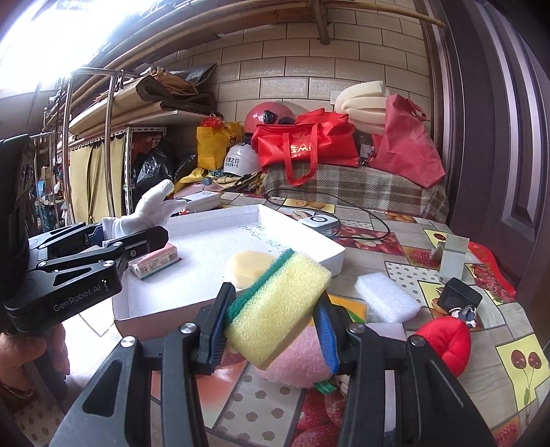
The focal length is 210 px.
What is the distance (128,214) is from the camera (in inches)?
37.86

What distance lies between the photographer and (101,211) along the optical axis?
1.058m

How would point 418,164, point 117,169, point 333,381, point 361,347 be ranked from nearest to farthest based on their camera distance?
point 361,347
point 333,381
point 418,164
point 117,169

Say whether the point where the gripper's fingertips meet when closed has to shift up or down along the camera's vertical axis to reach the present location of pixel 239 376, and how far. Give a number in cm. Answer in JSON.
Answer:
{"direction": "down", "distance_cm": 8.6}

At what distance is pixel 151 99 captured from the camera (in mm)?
637

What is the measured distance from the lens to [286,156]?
721mm

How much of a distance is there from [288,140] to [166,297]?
0.679 m

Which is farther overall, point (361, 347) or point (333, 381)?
point (333, 381)

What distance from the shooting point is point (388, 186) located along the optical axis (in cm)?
64.6

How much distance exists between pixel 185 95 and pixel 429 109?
1.265 meters

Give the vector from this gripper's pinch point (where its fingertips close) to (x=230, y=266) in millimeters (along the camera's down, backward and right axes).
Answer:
(5, -132, -54)

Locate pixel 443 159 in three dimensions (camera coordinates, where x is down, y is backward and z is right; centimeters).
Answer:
(-30.2, -61.6, 70.1)

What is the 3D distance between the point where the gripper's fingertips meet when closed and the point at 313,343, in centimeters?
5.9

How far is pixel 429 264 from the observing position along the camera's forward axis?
332 mm

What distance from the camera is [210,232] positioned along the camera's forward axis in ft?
1.348

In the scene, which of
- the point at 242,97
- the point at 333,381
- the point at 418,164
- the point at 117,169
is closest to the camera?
the point at 333,381

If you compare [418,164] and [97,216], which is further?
[97,216]

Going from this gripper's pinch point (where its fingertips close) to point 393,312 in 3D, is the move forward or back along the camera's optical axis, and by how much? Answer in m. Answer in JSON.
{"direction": "forward", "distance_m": 0.071}

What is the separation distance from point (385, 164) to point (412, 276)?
20.33 inches

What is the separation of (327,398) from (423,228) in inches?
20.88

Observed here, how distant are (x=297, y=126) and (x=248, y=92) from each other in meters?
0.537

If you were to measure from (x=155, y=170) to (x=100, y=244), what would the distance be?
37.51 inches

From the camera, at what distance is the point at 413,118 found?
0.559m

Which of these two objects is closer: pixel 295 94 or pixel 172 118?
pixel 172 118

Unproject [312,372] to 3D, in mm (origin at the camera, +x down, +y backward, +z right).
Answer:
(100, -128, 29)

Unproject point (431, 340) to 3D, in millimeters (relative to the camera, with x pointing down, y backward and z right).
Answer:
(90, -123, 134)

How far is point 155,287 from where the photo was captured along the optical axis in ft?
0.795
